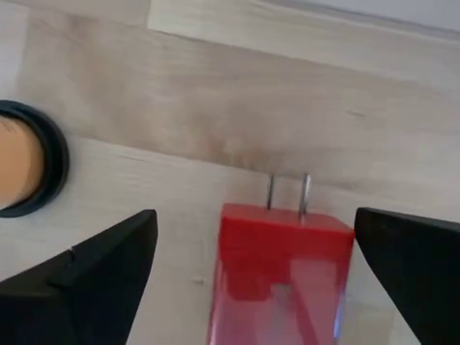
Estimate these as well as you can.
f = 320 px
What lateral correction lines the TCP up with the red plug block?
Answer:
0.3 inches to the right
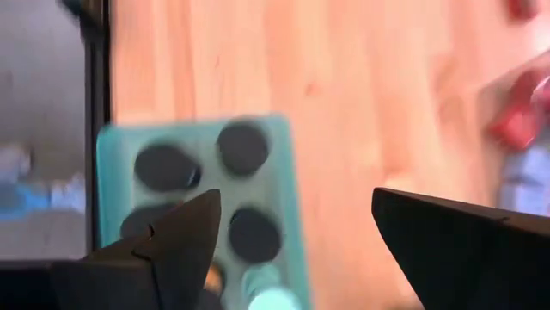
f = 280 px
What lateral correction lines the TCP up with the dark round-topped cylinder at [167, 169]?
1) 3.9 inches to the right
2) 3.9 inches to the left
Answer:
2
